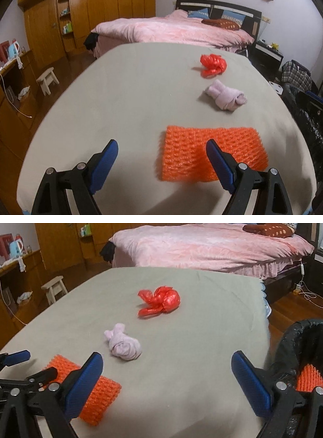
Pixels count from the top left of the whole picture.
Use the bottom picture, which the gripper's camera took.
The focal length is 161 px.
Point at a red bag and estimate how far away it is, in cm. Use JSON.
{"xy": [161, 301], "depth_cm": 30.4}
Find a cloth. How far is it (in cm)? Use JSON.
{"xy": [125, 347], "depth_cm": 20.3}
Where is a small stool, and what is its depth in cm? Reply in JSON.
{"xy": [56, 288], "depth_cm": 159.9}
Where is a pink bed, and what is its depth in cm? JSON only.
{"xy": [206, 247], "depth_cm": 77.4}
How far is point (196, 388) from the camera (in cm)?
17.2
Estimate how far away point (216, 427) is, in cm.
12.5
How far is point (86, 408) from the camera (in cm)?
13.8
